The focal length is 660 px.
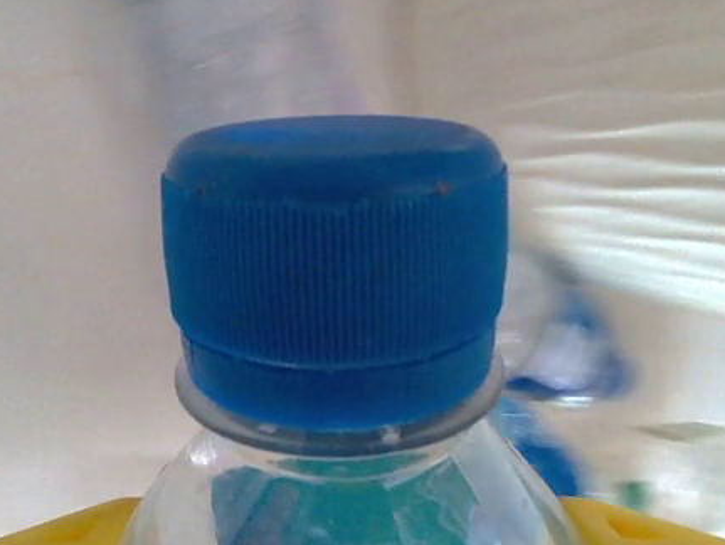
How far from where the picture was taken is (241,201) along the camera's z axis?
6.6cm

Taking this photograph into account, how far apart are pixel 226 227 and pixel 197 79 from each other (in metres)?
0.160

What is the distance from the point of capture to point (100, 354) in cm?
20.3

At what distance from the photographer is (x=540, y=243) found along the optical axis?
264mm

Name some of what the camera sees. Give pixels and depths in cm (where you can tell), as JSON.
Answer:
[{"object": "blue cap", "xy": [335, 264], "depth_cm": 6.6}, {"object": "clear plastic bottle", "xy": [340, 525]}]

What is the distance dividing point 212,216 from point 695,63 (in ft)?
0.509

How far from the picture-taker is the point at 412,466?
3.06 inches

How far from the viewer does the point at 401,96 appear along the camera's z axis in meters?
0.265

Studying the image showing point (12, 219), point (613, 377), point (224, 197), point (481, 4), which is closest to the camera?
point (224, 197)

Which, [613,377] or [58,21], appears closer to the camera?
[58,21]

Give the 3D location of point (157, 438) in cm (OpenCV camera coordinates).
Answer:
(-6.9, 5.6, 21.8)

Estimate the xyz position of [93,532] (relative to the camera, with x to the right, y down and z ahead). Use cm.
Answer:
(-3.3, 3.2, 7.9)

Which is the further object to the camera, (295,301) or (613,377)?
(613,377)

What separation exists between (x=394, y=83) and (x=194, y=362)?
0.205 meters

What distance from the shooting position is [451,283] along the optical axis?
7.1 centimetres

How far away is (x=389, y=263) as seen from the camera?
2.64 inches

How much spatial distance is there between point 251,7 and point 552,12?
9.6 centimetres

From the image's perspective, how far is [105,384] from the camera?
0.673 ft
